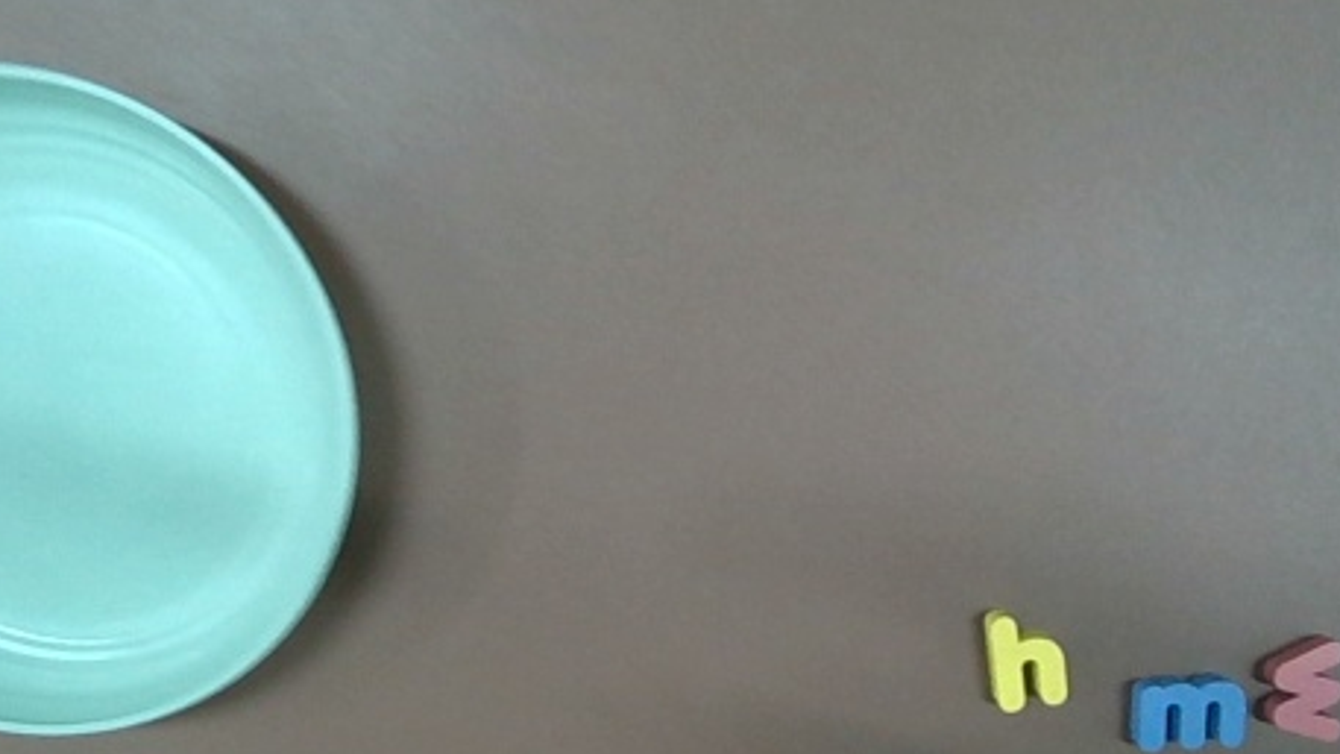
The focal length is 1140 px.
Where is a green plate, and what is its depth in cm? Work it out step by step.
Pixel: (63, 409)
Endpoints: (61, 74), (61, 731)
Size in the image = 731 − 74 = 657 px
Actual size ≈ 19.6 cm
Depth = focal length × actual size ÷ size in the image = 1140 × 19.6 ÷ 657 = 34.0 cm
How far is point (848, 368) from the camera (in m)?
0.363
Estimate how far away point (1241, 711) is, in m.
0.383
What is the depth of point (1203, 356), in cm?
36.6
